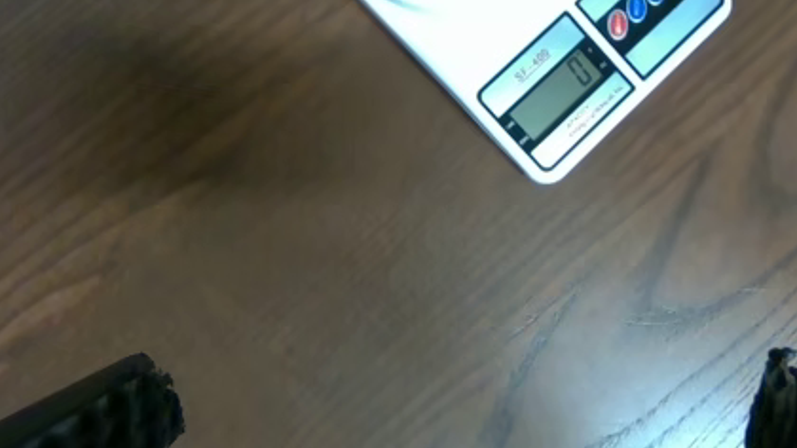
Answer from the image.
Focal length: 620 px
teleop check: sideways distance from claw to the scale at (604,57)? Measure in cm. right: 7.2
Does the TCP fall short of the scale at (604,57) after 61 cm along its heading? Write 1 for yes and 0 for no. 0
